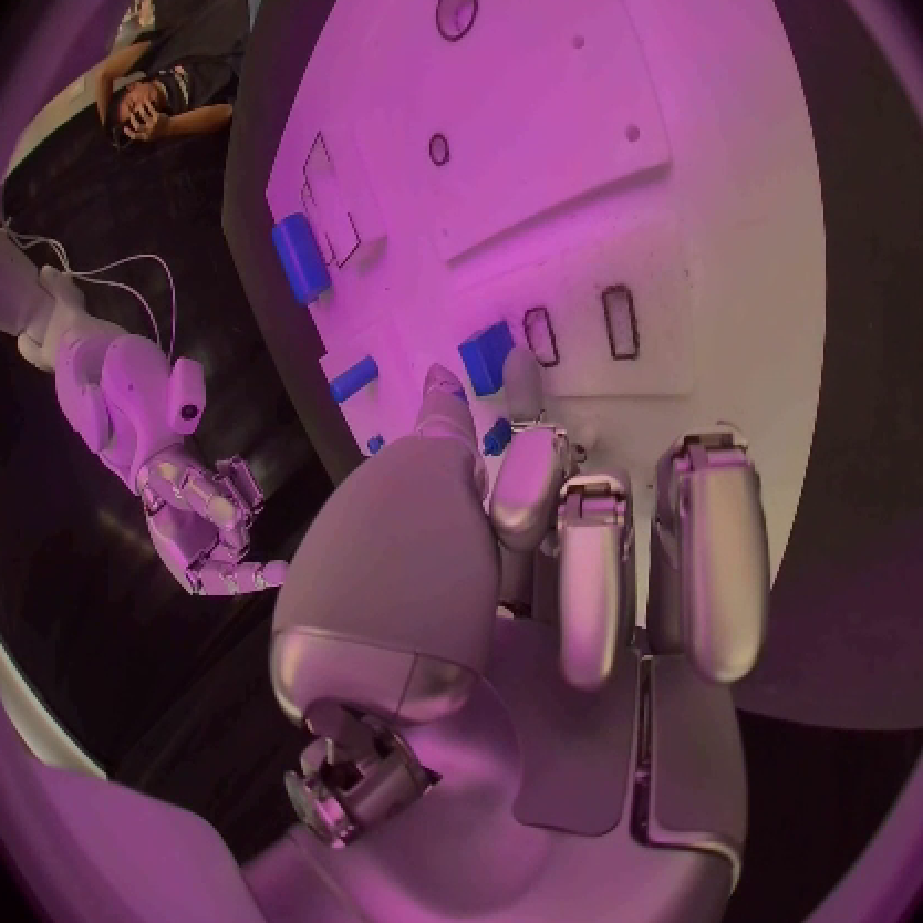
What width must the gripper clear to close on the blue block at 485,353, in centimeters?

Close to 1.8cm.

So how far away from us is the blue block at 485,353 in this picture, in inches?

Somewhere near 5.0in.

